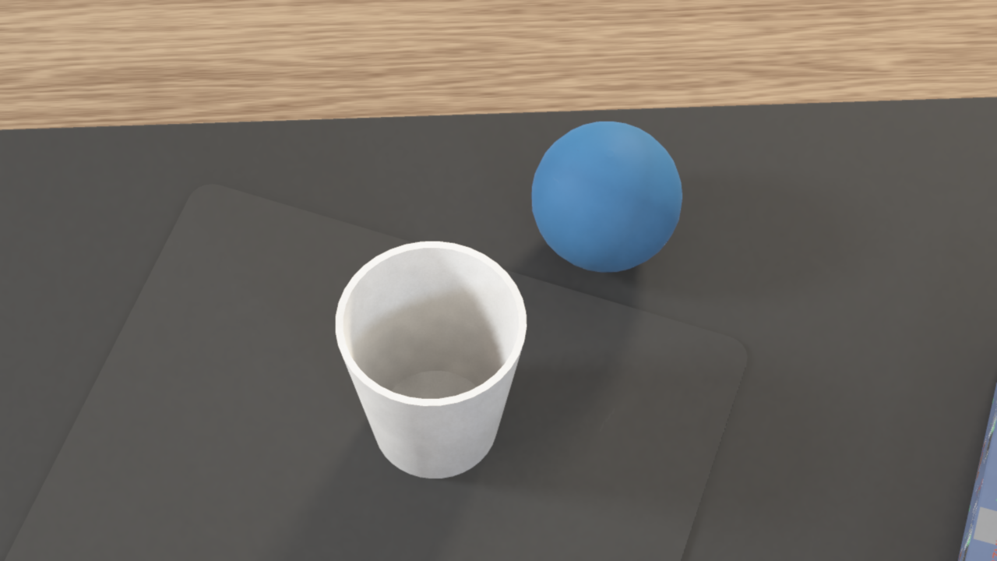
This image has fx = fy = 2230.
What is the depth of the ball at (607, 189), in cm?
96.6
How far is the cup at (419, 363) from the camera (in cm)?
89.4
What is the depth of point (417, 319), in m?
0.946
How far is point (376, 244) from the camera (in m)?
1.014
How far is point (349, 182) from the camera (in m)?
1.034
